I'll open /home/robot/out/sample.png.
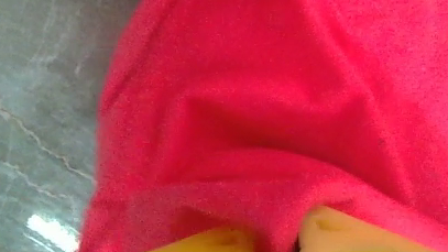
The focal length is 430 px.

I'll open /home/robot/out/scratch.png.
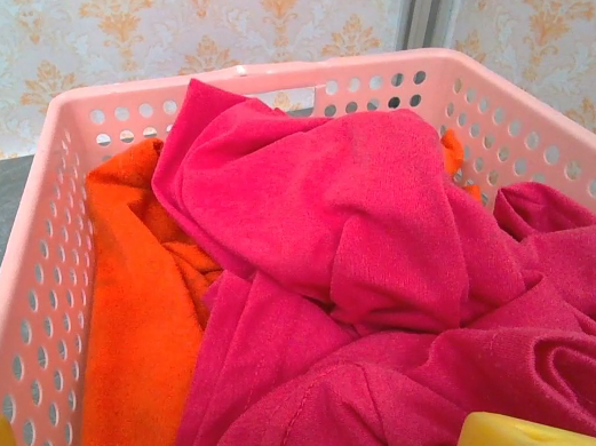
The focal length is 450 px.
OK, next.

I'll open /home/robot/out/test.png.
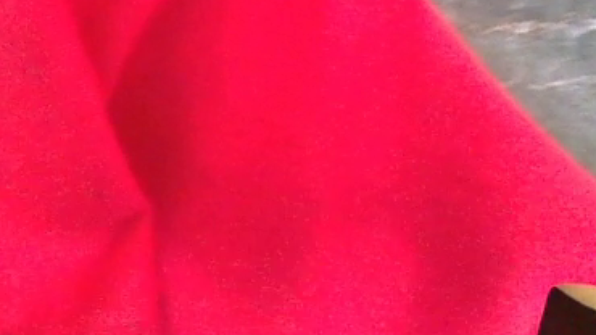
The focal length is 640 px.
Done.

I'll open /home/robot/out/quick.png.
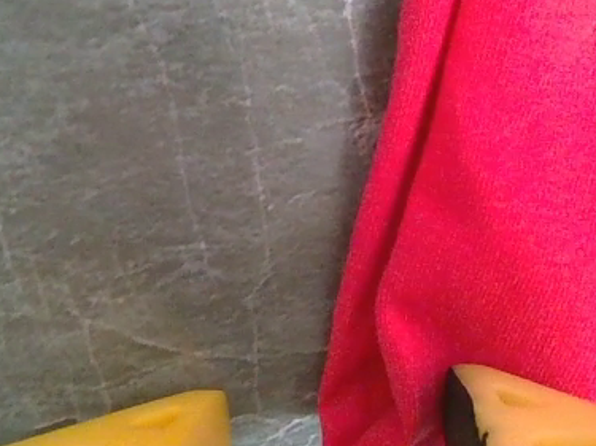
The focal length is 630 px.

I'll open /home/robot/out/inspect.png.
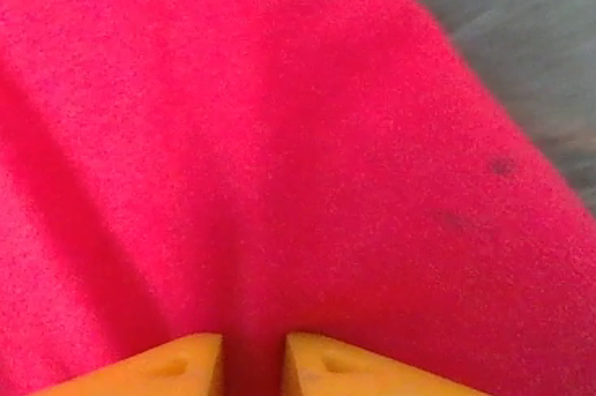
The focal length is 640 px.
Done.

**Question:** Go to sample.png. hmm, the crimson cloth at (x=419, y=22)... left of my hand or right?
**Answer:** right

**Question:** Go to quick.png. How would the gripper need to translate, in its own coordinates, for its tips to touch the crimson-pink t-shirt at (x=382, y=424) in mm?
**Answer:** right by 7, then down by 2, then back by 2

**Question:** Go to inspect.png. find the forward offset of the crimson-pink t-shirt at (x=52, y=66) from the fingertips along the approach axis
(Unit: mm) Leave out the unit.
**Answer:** 17

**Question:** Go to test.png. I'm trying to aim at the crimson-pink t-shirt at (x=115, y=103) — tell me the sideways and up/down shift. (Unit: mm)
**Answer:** left by 19, then up by 23

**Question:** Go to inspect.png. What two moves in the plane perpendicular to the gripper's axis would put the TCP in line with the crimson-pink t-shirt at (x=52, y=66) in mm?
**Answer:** left by 29, then up by 40

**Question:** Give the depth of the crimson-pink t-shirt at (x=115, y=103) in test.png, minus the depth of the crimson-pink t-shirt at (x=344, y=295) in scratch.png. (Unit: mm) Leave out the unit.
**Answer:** -58

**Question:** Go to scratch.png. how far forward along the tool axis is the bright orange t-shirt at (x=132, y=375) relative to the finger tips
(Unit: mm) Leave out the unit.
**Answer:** 73

